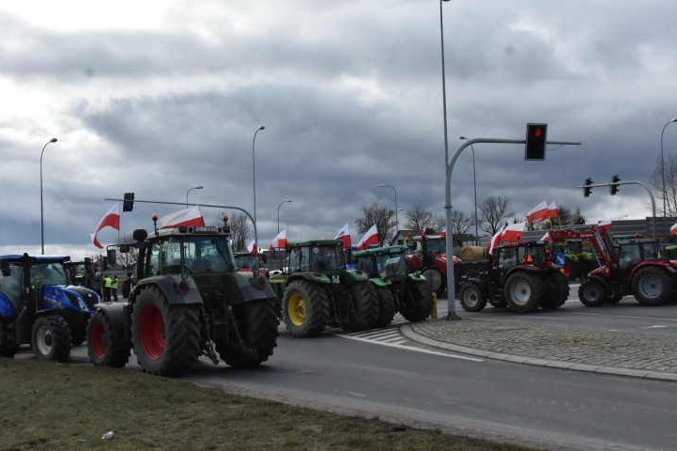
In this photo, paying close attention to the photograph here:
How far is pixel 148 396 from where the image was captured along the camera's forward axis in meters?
9.79

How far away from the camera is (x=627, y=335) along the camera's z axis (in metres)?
15.6

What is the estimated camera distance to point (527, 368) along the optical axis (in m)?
12.4

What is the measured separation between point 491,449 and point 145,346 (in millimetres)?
8688

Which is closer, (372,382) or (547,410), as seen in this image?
(547,410)

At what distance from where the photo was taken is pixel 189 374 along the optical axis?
13.3 meters

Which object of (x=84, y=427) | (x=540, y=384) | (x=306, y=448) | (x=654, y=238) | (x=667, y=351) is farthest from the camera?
(x=654, y=238)

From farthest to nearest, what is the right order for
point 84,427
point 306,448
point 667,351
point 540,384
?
point 667,351 → point 540,384 → point 84,427 → point 306,448

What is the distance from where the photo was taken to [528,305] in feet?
79.8

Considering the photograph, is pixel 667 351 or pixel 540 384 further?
pixel 667 351

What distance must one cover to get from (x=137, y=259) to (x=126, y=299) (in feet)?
2.63

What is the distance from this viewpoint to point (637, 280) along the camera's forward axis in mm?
24949

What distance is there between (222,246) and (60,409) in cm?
553

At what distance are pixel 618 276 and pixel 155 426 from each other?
70.3ft

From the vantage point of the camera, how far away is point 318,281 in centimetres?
1901

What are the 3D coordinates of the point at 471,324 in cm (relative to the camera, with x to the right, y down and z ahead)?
(344, 256, 1956)

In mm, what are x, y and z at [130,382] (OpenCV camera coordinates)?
(-3041, 2297, 11050)

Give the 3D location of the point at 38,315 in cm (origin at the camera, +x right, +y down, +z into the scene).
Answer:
(-660, 198, 1674)

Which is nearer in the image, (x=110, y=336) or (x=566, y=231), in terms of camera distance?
(x=110, y=336)

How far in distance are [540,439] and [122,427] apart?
417 centimetres

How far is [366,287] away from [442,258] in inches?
615

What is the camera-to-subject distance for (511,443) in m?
6.44

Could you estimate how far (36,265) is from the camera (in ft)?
55.6
